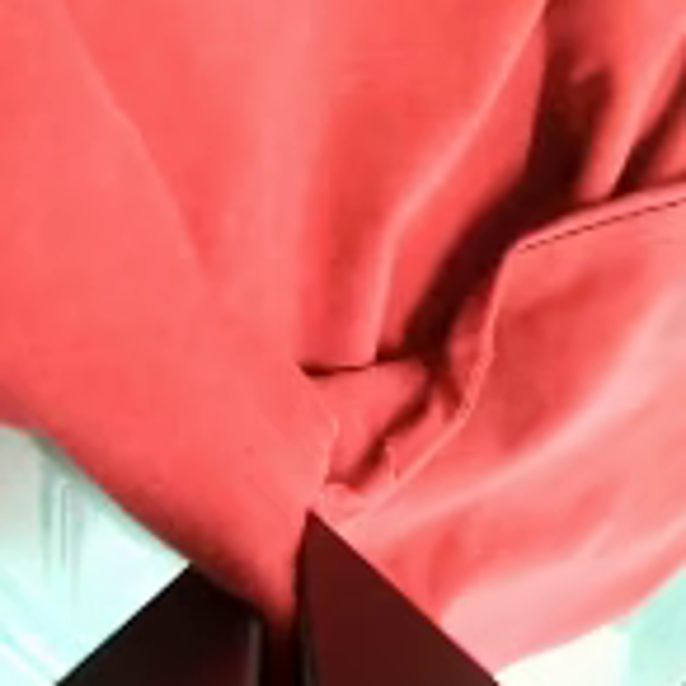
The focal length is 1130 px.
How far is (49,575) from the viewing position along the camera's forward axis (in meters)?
0.215

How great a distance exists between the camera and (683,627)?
0.484 m

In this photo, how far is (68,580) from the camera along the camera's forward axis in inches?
8.63

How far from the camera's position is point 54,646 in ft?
0.733

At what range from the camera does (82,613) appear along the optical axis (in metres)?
0.225

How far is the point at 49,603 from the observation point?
21.8 centimetres

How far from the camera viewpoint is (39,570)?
21.3 cm
